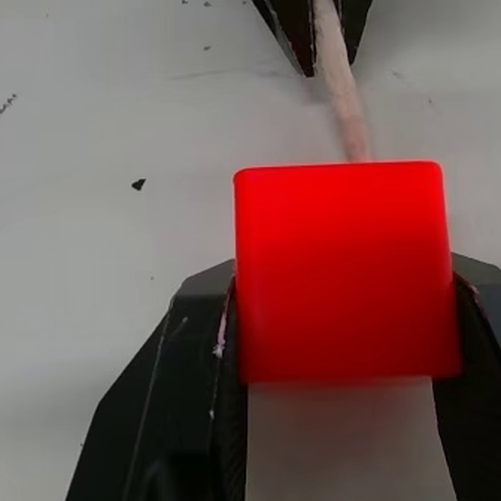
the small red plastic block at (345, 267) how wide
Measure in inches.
approximately 1 inch
